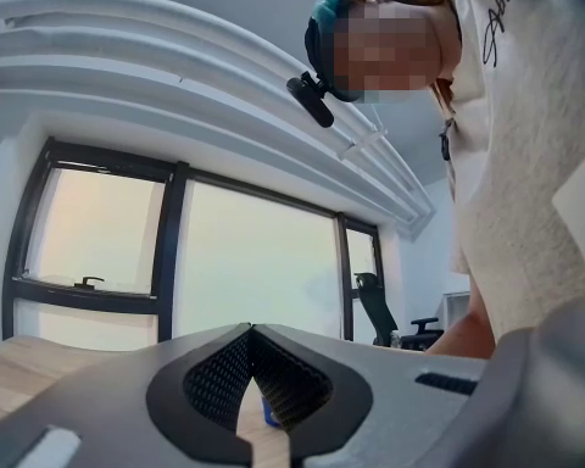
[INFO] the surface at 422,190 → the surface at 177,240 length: 2.666 m
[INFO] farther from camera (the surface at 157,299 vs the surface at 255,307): The surface at 255,307
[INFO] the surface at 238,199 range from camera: 1.376 m
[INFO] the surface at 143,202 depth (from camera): 0.885 m
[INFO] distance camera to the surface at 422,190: 2.139 m
